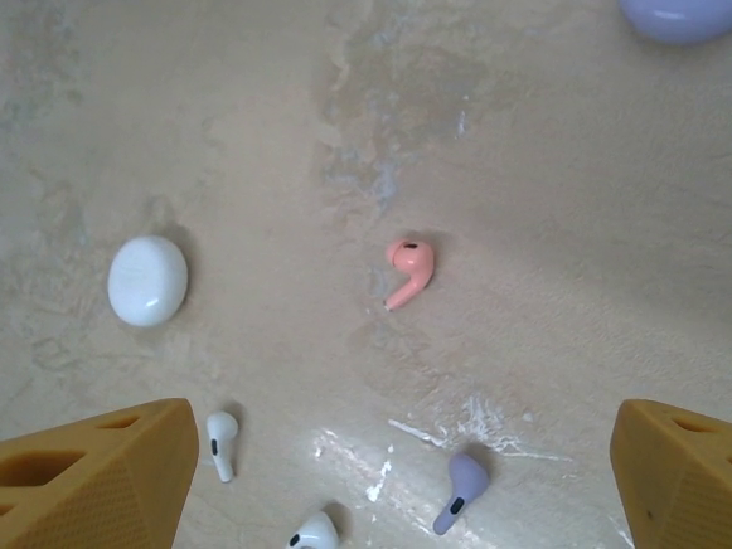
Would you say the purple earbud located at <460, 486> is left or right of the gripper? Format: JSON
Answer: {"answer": "right"}
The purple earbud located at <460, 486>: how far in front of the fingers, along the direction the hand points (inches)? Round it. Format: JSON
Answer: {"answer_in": 2}
